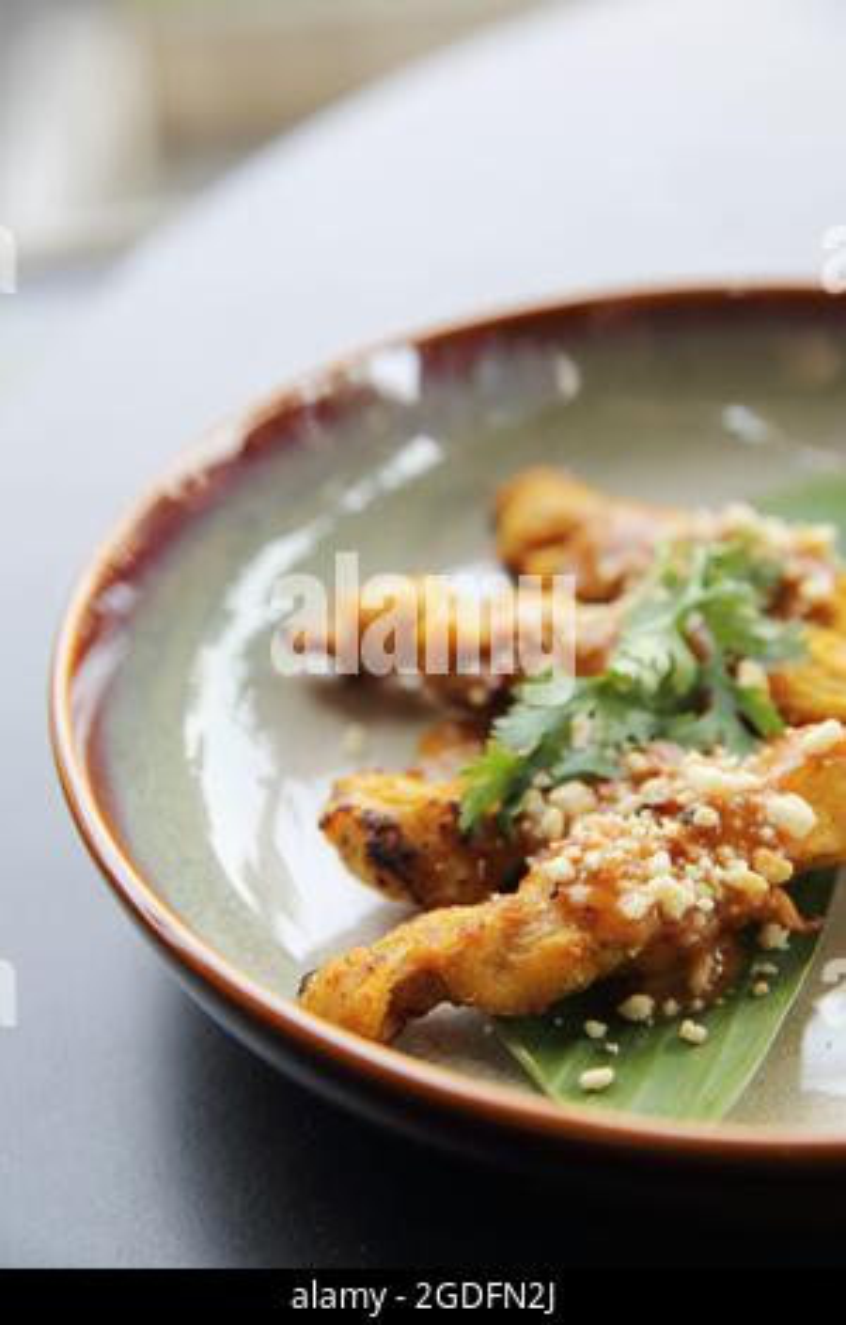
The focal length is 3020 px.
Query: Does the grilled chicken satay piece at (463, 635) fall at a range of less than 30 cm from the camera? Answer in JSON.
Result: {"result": false}
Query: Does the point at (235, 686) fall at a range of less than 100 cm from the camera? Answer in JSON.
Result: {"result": true}
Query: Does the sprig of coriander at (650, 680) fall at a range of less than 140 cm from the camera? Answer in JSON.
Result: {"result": true}
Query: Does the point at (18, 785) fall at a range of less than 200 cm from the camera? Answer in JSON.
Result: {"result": true}
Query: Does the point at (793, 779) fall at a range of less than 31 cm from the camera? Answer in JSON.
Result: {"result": false}
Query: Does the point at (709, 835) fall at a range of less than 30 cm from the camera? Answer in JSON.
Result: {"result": false}
